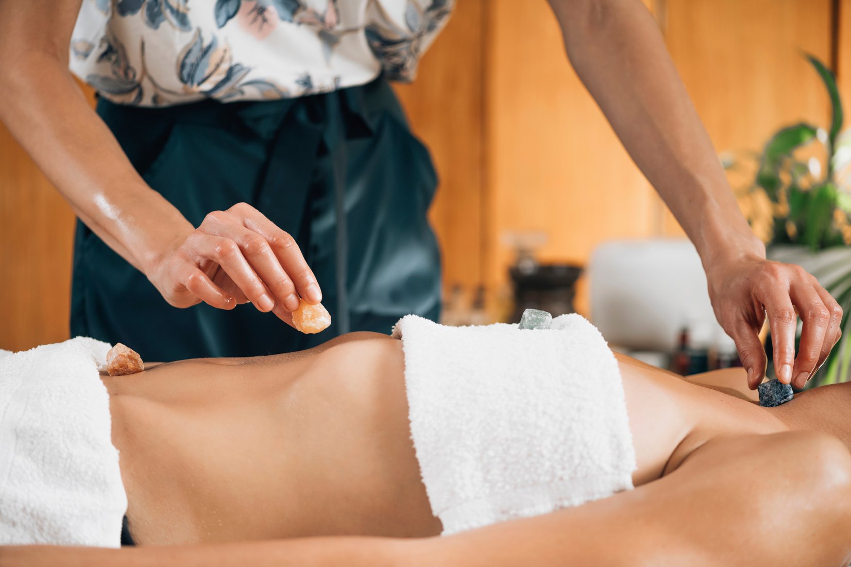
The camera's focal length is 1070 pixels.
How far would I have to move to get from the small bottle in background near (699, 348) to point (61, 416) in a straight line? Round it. ~84cm
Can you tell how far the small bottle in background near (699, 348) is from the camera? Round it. ~121cm
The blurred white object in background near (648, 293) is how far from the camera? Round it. ~139cm
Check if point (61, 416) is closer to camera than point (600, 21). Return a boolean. True
